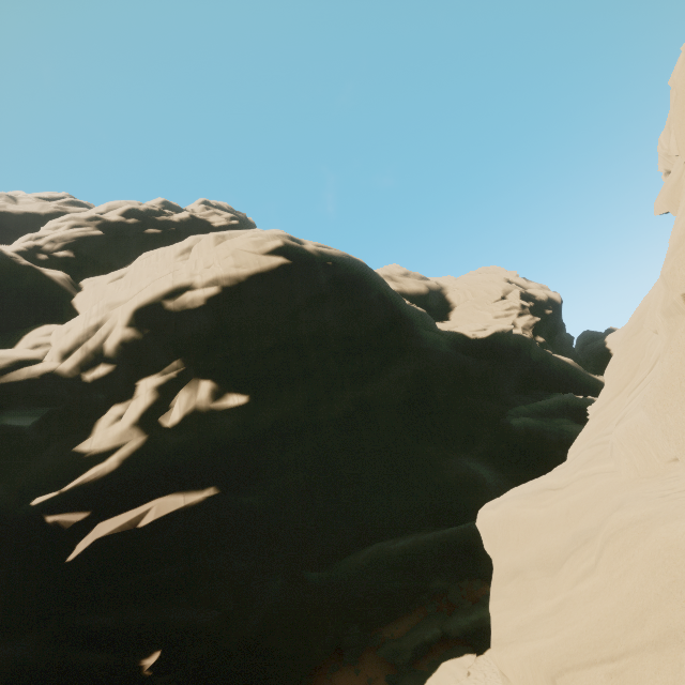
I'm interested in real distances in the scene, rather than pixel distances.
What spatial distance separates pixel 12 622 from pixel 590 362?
246 feet

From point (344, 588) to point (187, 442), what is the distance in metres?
14.5

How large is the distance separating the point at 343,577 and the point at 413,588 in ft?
17.7

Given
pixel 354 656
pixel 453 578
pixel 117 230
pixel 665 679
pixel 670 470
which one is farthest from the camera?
pixel 117 230

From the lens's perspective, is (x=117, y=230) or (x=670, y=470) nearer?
(x=670, y=470)

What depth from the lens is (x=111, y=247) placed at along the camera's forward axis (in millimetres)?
43969

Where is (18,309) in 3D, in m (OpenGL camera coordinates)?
(-31.28, 3.15, -33.09)

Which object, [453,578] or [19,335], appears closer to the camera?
[453,578]

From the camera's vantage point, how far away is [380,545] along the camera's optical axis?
2519cm

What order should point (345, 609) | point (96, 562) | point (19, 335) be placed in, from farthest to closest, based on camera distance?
point (19, 335), point (345, 609), point (96, 562)

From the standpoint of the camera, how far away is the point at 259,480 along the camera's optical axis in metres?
23.5

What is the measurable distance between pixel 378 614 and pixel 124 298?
99.4 ft

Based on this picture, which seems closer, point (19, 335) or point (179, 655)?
point (179, 655)

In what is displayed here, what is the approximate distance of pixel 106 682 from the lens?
47.8ft

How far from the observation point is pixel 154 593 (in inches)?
748

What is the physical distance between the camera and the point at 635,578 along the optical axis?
4309mm

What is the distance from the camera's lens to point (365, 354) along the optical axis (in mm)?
32875

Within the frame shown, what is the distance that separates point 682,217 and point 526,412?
35890 mm

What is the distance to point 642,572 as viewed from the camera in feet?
13.9

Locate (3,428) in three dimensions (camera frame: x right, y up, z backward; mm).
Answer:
(-24170, -6148, -24438)

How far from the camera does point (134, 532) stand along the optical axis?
1908 centimetres

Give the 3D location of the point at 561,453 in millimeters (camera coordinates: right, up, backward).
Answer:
(18623, -9425, -29141)

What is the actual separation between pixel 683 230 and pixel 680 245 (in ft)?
1.05
